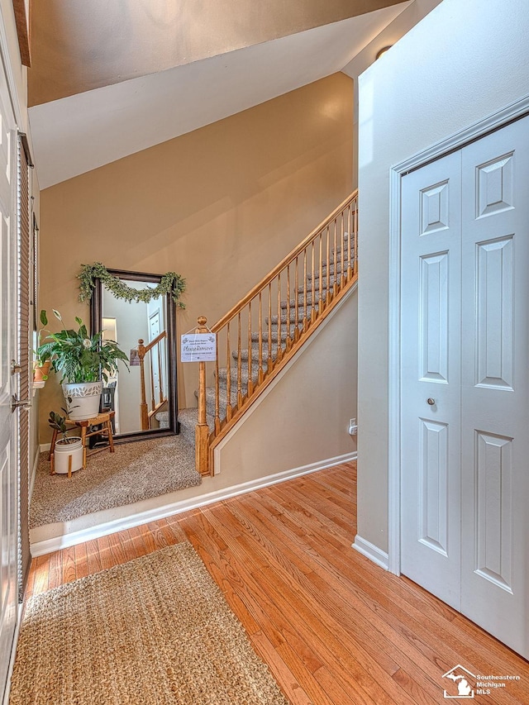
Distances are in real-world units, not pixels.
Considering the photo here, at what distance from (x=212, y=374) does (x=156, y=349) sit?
28.6 inches

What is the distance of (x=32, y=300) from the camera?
2.17m

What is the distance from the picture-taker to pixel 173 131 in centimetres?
321

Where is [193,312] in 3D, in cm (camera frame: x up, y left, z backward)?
(44, 77, -360)

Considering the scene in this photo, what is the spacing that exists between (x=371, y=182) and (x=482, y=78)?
599 millimetres

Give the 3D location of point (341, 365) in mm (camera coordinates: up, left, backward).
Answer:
(-126, -738, -3154)

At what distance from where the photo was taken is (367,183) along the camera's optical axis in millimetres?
1867

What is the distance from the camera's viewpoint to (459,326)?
146 cm

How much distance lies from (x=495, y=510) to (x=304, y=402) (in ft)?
5.73

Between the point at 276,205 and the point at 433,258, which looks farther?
the point at 276,205

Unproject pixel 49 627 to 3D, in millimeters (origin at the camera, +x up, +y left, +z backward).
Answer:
(-1190, 931, -1428)

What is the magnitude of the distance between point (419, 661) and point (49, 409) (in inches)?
121

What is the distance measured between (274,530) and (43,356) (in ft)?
6.85

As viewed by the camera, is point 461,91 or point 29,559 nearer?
point 461,91

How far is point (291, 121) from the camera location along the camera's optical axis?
4281mm

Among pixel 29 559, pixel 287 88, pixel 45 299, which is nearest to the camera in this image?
pixel 29 559

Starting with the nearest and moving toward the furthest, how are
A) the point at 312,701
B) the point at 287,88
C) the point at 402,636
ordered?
the point at 312,701 → the point at 402,636 → the point at 287,88

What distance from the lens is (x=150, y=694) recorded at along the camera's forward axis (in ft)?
3.77

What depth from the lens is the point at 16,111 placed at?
4.54 feet

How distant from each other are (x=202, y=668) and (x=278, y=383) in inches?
74.0

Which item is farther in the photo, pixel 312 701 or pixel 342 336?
pixel 342 336

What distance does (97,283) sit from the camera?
3043mm

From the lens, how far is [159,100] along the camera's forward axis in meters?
2.44
